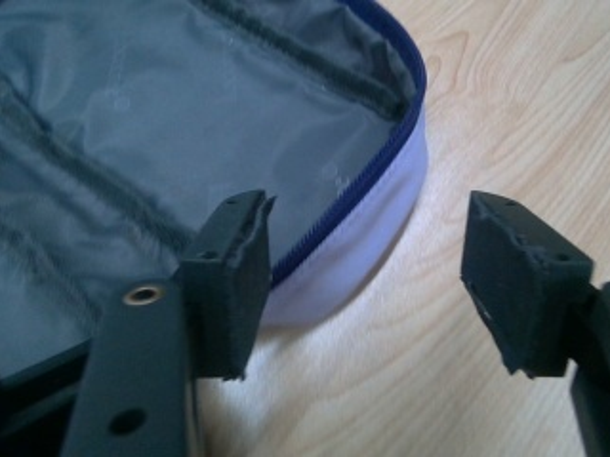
- nearer the camera, pixel (410, 410) or pixel (363, 50): Pixel (410, 410).
- pixel (262, 372) range from camera: 14.3 cm.
- camera range to pixel (105, 179): 17.6 cm.
- pixel (12, 149) depth: 18.4 cm.
- pixel (397, 307) camera distance: 15.1 cm.
- viewer distance to pixel (321, 124): 18.6 cm.
- d(pixel (321, 124), pixel (105, 179)): 9.4 cm.
